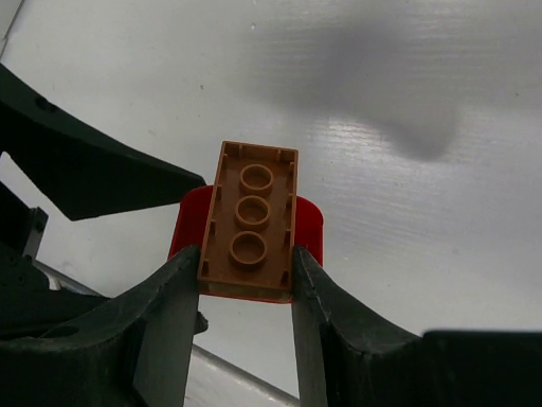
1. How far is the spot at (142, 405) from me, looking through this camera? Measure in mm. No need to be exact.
About 76 mm.
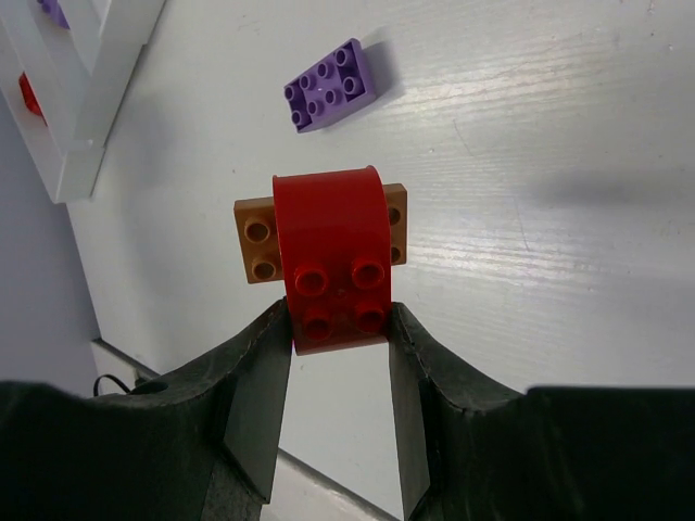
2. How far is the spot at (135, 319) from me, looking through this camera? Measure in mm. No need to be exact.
About 622 mm.
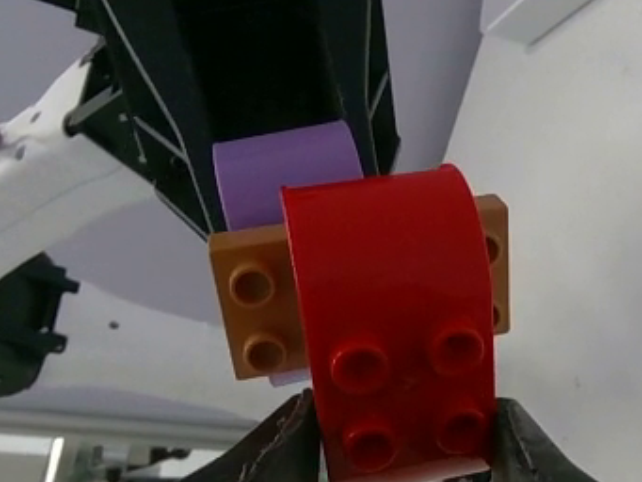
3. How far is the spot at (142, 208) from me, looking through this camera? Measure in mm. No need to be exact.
About 824 mm.
